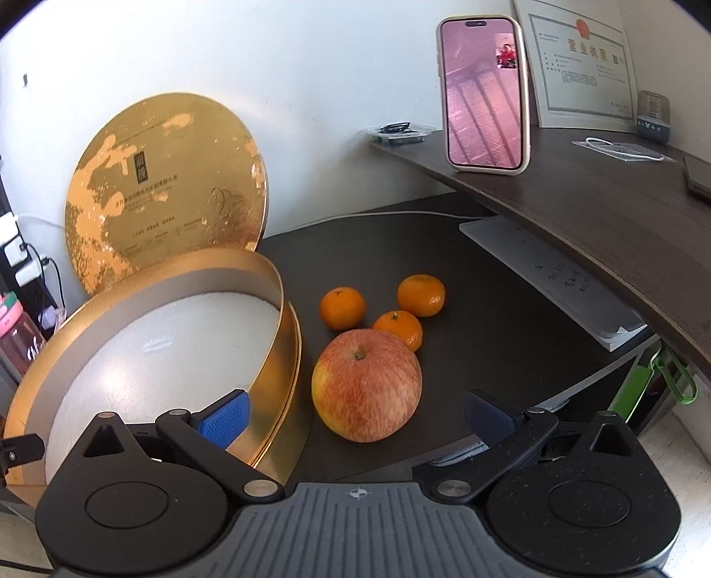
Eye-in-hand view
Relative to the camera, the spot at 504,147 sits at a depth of 25 cm.
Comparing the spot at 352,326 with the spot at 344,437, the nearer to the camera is the spot at 344,437.
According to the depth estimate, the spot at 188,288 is 41 cm from the camera.
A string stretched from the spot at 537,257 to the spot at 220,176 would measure 44 cm.
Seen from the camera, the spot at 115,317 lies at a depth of 38 cm.
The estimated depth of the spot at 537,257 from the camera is 38 cm.
